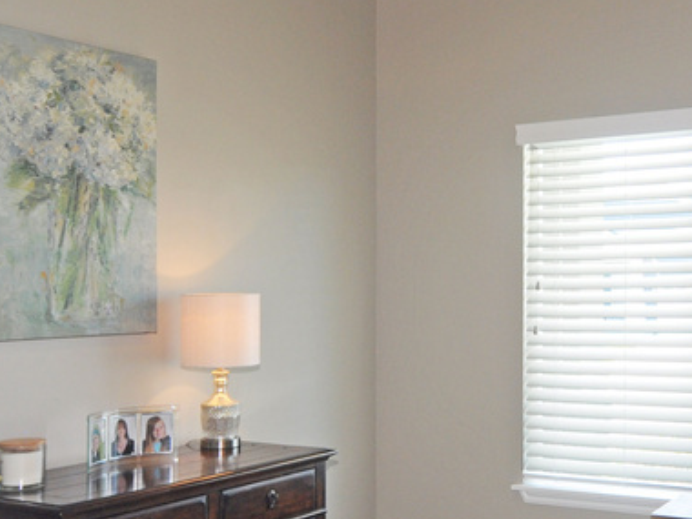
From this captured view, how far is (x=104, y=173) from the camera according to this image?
3.78m

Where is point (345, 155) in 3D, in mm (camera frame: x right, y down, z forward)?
(15, -454, 4787)

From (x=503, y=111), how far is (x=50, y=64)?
5.99 feet

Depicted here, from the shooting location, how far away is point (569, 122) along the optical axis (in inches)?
169

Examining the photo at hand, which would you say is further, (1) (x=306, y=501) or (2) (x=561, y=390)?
(2) (x=561, y=390)

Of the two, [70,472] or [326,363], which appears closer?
[70,472]

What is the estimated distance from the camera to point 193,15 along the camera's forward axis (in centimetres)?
417

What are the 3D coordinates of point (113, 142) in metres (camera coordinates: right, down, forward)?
(-0.76, -0.38, 3.82)

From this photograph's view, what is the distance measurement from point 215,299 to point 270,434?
32.8 inches

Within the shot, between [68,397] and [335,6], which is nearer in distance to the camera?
[68,397]

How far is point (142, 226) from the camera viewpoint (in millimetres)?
3897

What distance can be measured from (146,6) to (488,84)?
4.68 feet

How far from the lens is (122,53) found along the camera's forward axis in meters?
3.89

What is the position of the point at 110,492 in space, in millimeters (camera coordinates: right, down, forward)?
(-640, 654, 3033)

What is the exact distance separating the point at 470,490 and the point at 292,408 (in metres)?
0.86

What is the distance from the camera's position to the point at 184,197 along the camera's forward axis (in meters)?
4.07

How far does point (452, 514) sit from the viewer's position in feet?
15.0

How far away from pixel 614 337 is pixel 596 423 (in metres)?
0.37

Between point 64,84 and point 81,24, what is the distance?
0.24 m

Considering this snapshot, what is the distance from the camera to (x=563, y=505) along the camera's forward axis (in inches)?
166

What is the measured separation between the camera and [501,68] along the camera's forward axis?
14.9ft
